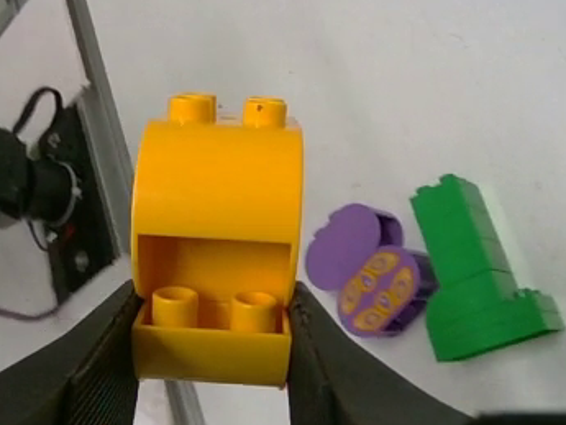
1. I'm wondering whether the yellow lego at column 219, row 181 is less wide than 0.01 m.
No
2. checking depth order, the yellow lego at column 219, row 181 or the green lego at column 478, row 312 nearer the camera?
The yellow lego
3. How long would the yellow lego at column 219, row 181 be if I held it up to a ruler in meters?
0.054 m
